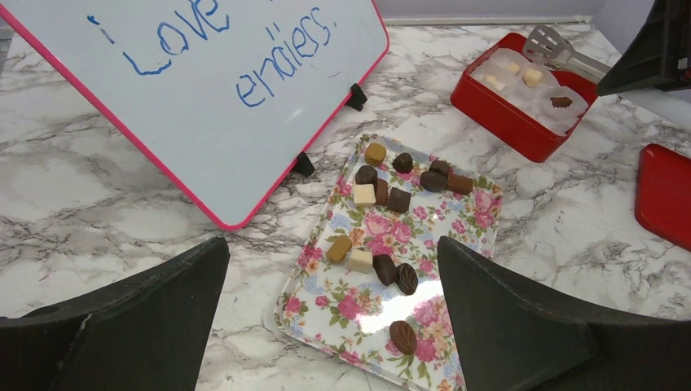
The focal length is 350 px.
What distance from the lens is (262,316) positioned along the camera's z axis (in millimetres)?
372

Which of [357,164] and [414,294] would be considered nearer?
[414,294]

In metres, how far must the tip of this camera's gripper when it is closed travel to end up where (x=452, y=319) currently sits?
0.056

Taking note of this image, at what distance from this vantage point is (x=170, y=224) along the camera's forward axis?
407 millimetres

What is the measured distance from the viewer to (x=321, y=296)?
0.388 meters

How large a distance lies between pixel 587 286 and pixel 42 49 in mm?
611

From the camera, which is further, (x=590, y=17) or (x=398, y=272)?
(x=590, y=17)

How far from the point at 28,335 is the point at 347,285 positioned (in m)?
0.355

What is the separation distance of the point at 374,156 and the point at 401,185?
2.09 inches

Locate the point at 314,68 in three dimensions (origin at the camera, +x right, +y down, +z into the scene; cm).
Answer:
(-4.5, -17.4, 46.5)

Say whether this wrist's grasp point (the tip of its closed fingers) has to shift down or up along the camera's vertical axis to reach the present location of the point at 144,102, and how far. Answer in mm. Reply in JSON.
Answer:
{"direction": "up", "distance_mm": 107}

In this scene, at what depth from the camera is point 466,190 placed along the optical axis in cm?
47.7

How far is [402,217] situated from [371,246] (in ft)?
0.197

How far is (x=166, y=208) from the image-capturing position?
415 millimetres

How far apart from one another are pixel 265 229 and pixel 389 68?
36.1 centimetres

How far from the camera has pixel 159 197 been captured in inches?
16.55

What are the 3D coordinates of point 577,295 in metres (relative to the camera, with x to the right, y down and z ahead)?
(0.288, 0.120, 0.441)

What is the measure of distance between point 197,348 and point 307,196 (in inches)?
13.35

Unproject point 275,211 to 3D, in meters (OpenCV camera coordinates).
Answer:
(-0.090, 0.014, 0.435)

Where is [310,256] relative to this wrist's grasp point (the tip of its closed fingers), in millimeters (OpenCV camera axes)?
(-37, 46, 259)

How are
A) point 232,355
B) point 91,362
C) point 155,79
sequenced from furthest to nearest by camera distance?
point 232,355, point 155,79, point 91,362

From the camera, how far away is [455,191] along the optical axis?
48.5 centimetres

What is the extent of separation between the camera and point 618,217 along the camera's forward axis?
20.31 inches

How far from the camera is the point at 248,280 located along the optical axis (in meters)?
0.388

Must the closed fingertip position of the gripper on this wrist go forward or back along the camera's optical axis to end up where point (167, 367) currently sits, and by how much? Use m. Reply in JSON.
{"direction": "back", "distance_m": 0.051}

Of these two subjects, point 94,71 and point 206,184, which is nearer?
point 94,71

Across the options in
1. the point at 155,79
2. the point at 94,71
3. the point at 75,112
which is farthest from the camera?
the point at 75,112
